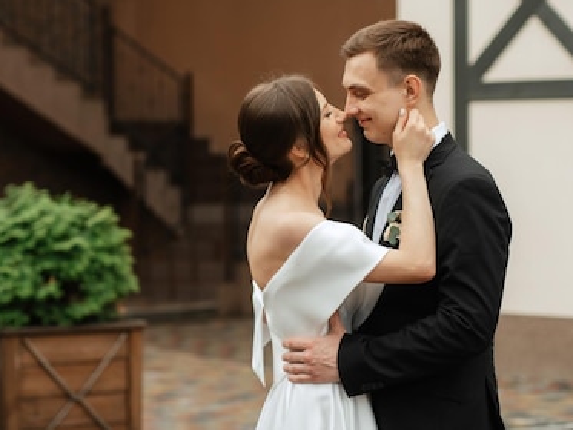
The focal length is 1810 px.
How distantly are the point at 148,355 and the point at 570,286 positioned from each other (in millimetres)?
3368

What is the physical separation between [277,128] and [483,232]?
48 cm

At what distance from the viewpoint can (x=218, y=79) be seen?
68.5ft

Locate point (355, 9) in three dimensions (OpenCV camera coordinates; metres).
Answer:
(0.72, -2.14, 18.98)

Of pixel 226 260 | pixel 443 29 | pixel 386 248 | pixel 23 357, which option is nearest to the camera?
pixel 386 248

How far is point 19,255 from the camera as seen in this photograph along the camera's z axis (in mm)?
8384

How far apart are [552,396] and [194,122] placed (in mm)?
10443

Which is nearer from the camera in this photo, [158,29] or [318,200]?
[318,200]

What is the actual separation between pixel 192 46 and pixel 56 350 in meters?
13.0

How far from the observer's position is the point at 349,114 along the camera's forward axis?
12.5 ft

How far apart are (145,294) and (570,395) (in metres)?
8.30

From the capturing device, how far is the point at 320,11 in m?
19.5

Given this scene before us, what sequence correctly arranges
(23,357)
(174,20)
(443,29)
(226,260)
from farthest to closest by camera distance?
(174,20), (226,260), (443,29), (23,357)

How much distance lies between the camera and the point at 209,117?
2098 cm

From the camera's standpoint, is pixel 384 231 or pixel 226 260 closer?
pixel 384 231

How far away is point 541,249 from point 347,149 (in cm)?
854

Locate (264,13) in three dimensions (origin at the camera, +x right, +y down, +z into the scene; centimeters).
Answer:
(-24, -225, 2023)

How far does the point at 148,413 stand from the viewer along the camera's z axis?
10451mm

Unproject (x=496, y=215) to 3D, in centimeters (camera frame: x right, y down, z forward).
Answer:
(44, 0, 377)

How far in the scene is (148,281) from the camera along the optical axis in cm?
1918

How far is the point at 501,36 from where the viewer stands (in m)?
12.5

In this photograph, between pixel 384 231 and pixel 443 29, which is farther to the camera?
pixel 443 29

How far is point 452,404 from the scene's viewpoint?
3.81 m
